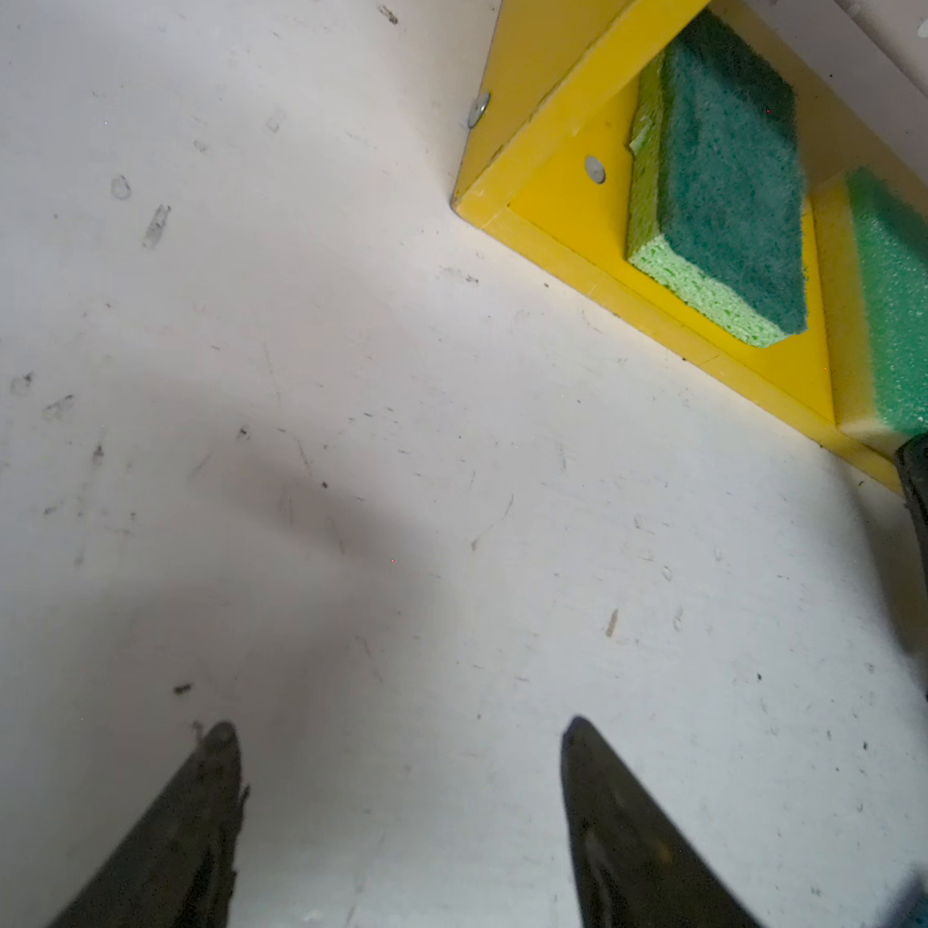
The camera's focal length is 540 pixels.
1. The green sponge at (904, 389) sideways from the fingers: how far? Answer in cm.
Right 19.5 cm.
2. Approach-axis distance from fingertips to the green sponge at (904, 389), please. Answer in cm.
13.1 cm.
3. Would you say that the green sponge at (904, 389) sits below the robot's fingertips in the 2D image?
No.
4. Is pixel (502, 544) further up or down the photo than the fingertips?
Up.
